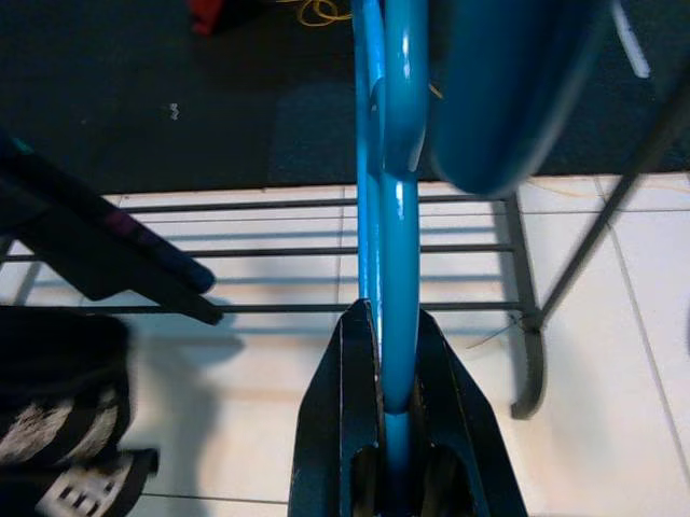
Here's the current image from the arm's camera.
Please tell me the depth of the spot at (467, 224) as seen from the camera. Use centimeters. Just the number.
79.3
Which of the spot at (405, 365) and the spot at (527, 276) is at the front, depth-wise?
spot at (405, 365)
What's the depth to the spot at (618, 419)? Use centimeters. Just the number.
61.6
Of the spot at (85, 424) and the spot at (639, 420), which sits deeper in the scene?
spot at (639, 420)
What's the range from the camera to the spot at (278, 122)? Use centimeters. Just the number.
93.9
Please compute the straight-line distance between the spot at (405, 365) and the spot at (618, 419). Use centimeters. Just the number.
69.6
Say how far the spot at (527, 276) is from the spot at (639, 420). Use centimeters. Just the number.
24.7
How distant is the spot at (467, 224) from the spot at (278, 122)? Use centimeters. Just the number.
45.0
